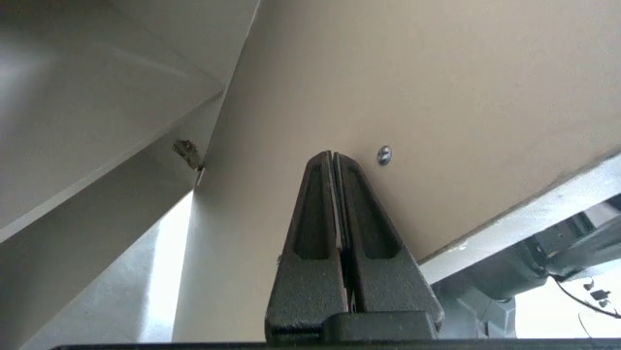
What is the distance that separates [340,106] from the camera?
0.558ft

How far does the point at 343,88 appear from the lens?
0.560ft
